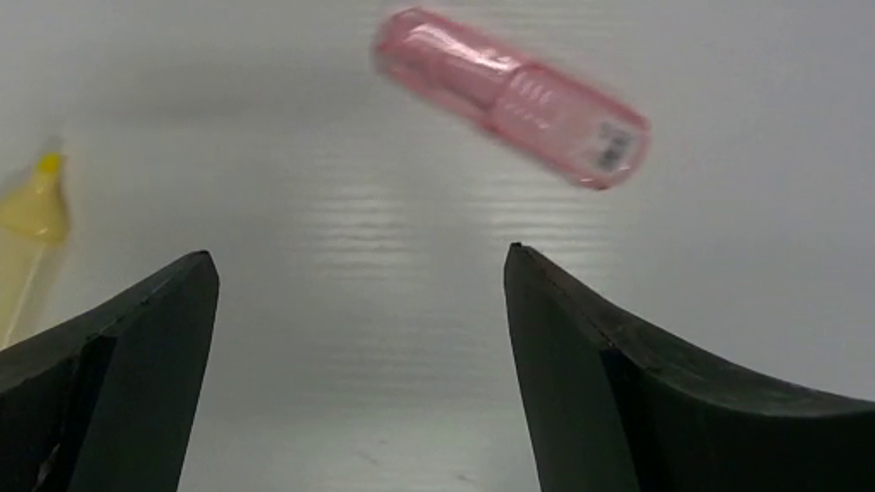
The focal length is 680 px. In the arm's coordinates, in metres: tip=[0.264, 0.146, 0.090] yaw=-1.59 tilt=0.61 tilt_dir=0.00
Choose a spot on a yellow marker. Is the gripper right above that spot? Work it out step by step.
Yellow marker: pixel (12, 274)
Where the gripper would land: (368, 182)
Offset right in the picture ≈ -0.111 m
Offset up in the picture ≈ -0.025 m
Picture right, in the arm's axes = (cos(yaw), sin(yaw)) = (cos(-1.59), sin(-1.59)) = (-0.019, -1.000)
Picture up, in the arm's axes = (-sin(yaw), cos(yaw)) = (1.000, -0.019)
Move = offset right * picture right + offset up * picture up = -0.111 * (-0.019, -1.000) + (-0.025) * (1.000, -0.019) = (-0.023, 0.111) m
New position = tip + move = (0.264, 0.146) + (-0.023, 0.111) = (0.241, 0.257) m
Distance to move = sqrt((-0.023)^2 + 0.111^2) = 0.113 m
Lined up (within 0.02 m)? 0.113 >= 0.02, so no
